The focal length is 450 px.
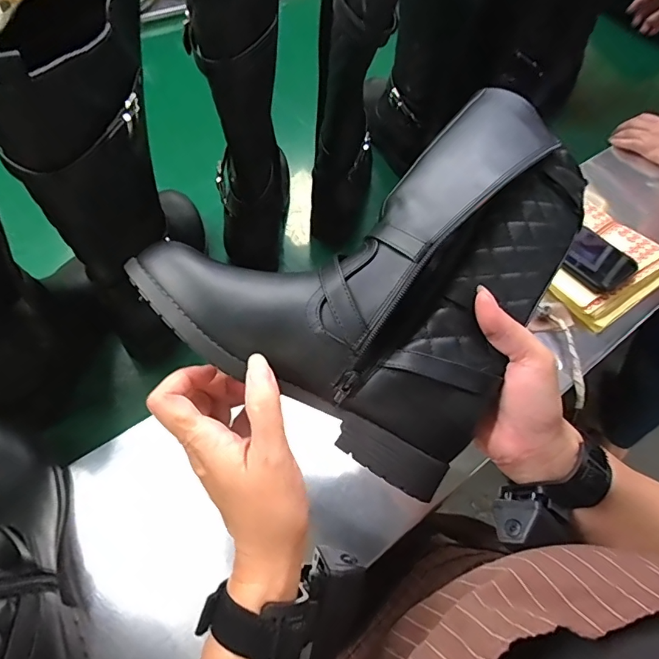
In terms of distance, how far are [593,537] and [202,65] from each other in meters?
0.472

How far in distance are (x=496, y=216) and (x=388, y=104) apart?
459 millimetres

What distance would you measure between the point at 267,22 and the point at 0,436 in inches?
16.93

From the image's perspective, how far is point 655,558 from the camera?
0.802ft

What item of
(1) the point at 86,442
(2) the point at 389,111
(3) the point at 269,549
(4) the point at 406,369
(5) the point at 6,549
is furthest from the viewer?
(2) the point at 389,111

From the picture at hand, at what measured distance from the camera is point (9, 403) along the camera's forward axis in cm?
42.4

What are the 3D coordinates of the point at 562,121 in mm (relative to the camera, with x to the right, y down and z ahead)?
(461, -412, 901)

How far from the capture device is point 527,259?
33.9cm

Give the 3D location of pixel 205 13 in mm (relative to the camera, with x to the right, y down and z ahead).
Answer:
(-92, -234, 335)

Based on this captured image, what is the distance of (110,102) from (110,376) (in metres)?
0.290

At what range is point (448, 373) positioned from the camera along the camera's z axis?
0.953 feet

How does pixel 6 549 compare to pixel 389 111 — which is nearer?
pixel 6 549

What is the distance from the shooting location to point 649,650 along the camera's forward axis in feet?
0.636

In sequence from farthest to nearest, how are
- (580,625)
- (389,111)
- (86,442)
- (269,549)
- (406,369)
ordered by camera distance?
(389,111) > (86,442) > (406,369) > (269,549) > (580,625)

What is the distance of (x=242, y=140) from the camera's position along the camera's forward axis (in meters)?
0.436

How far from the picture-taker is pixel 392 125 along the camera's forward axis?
2.366 ft

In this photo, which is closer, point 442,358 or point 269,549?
point 269,549

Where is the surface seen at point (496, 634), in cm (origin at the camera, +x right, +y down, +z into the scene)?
(7.6, 13.8, 20.5)

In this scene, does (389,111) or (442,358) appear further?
(389,111)

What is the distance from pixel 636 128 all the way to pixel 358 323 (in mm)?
812

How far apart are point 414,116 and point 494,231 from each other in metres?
0.409

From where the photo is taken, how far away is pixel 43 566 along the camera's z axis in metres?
0.342

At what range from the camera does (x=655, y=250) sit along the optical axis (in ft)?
2.006
